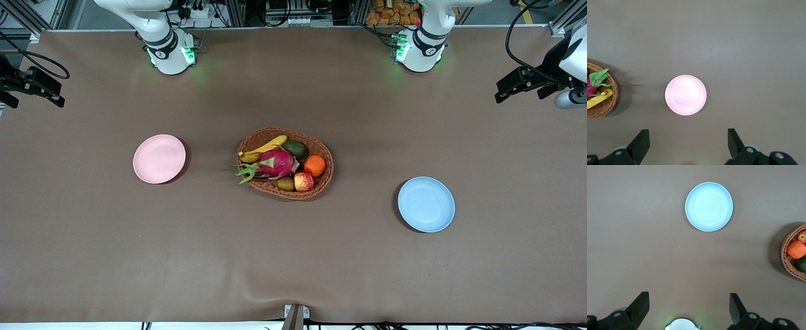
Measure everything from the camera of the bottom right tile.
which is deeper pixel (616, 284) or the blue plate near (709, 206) pixel (616, 284)
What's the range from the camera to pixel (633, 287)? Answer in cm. 69.4
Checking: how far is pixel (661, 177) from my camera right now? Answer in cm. 57.5
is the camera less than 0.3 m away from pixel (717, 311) nope
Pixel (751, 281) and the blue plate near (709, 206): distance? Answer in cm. 40.8
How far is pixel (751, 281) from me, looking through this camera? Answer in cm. 66.4
